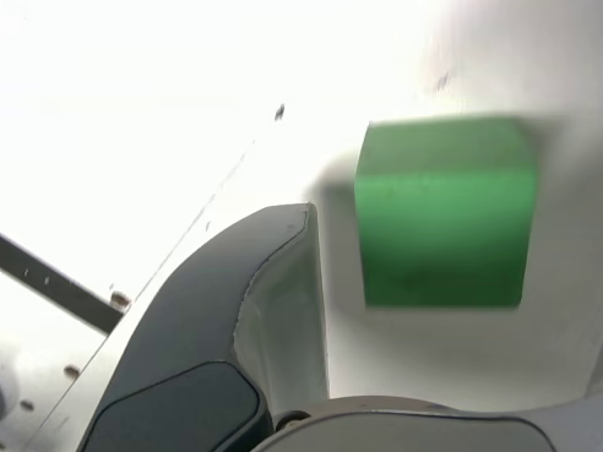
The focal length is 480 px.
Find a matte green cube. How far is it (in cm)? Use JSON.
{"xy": [445, 214], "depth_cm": 11.0}
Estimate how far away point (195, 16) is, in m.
0.135
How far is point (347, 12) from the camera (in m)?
0.128
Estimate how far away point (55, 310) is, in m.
0.215
